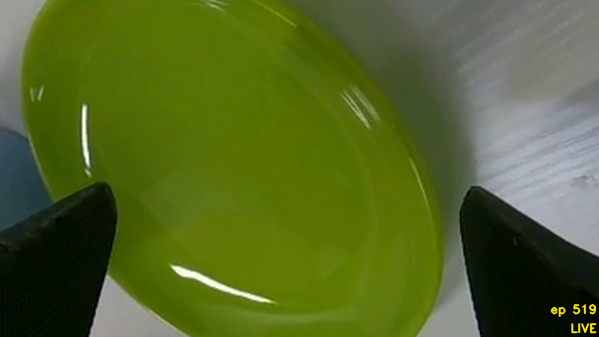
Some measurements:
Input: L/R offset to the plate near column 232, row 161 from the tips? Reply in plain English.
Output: From here, 1.9 centimeters to the left.
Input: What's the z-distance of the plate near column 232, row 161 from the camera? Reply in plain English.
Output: Depth: 20.9 centimeters.
